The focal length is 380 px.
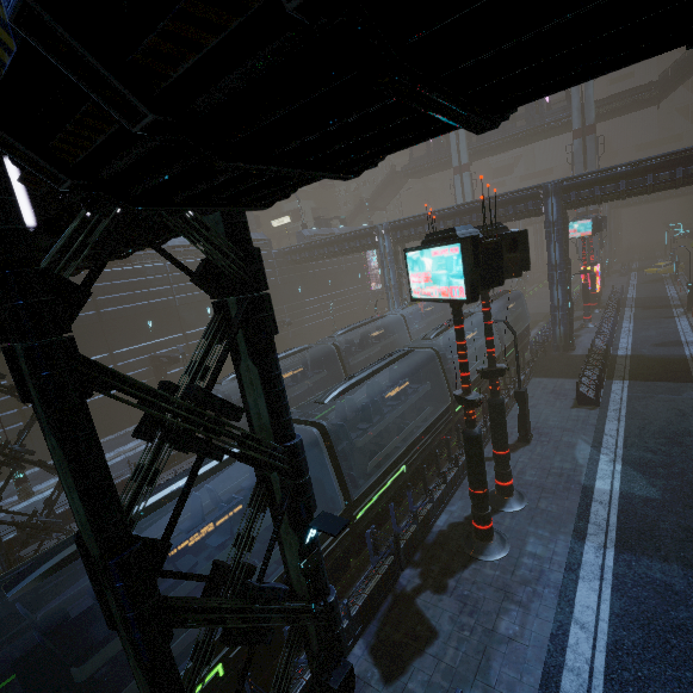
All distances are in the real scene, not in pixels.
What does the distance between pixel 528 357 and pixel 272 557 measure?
27.8 m

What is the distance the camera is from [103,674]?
859cm

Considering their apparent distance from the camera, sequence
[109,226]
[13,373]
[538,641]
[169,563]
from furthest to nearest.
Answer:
[538,641], [169,563], [109,226], [13,373]

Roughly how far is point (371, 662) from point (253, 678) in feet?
9.28

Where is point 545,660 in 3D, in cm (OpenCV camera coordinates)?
(442, 696, 846)

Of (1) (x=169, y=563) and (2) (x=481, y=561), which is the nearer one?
(1) (x=169, y=563)

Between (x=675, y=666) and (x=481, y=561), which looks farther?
(x=481, y=561)

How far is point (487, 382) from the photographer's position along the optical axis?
2221 centimetres

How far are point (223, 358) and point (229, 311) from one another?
1.01m

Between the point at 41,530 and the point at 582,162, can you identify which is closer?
the point at 41,530

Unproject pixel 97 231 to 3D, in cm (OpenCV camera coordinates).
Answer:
(-306, -141, 470)

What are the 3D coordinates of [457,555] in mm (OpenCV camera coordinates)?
(3420, 6425, 11754)

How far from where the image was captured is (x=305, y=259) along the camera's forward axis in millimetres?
41035

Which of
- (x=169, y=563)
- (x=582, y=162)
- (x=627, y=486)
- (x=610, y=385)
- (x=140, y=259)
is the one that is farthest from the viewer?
(x=582, y=162)

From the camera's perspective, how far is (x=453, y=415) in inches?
723

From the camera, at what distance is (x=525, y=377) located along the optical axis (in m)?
23.4

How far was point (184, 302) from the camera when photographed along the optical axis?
109 ft

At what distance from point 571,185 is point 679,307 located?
19843 mm

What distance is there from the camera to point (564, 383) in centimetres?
2288

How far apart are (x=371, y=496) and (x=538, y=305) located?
4868cm

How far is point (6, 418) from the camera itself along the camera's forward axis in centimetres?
2388

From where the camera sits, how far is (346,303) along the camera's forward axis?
169ft

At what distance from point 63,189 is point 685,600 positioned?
1417 cm
